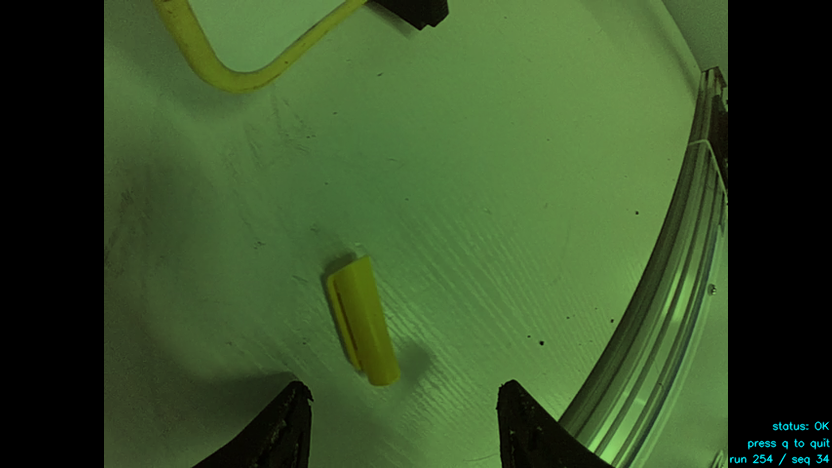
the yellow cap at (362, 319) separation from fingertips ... 0.028 m
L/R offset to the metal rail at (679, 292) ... right 0.203 m
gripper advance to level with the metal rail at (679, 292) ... 0.087 m
